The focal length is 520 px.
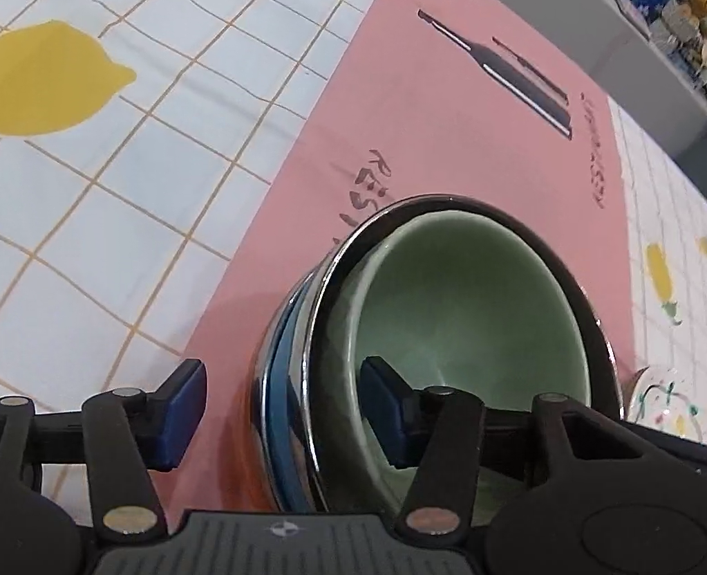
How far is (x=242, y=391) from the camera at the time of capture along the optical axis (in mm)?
197

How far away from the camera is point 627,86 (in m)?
1.41

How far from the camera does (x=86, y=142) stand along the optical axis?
0.20 metres

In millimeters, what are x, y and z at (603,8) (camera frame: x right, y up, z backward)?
(775, 792, -1239)

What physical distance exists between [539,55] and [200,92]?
0.39m

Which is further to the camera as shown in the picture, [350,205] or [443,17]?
[443,17]

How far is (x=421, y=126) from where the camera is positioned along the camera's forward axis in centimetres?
31.8

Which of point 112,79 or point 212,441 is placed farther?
point 112,79

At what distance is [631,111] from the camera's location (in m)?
1.48

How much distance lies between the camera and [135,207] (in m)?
0.20

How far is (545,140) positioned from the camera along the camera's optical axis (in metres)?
0.40

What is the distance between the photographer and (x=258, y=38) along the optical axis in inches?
10.96

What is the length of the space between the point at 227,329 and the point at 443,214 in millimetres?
102

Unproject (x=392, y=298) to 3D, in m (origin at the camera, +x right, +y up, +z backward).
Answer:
(0.013, -0.004, -0.166)

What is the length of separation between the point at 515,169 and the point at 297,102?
171 millimetres

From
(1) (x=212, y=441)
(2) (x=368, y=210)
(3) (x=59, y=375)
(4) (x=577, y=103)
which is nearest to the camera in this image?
(3) (x=59, y=375)

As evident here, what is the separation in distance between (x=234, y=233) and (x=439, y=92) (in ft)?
0.67

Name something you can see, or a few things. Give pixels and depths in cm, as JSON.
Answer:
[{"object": "painted white plate", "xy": [668, 408], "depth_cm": 31.6}, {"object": "green bowl", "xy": [475, 311], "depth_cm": 17.3}, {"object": "lemon tablecloth", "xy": [5, 201], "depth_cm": 17.1}, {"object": "pink runner", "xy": [419, 76], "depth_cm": 34.1}]
